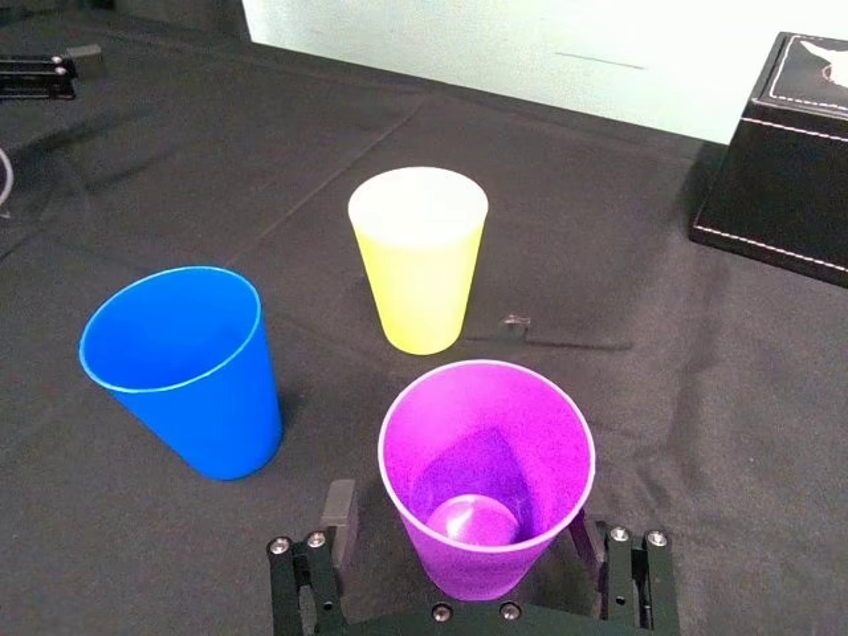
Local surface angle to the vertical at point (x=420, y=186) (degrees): 21
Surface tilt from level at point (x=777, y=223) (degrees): 89
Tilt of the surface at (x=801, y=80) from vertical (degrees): 89
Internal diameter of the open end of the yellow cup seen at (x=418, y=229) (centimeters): 5.7
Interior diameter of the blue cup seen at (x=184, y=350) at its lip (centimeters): 6.0
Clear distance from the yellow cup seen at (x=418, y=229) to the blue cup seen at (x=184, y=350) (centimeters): 4.9
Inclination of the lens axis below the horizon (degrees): 46
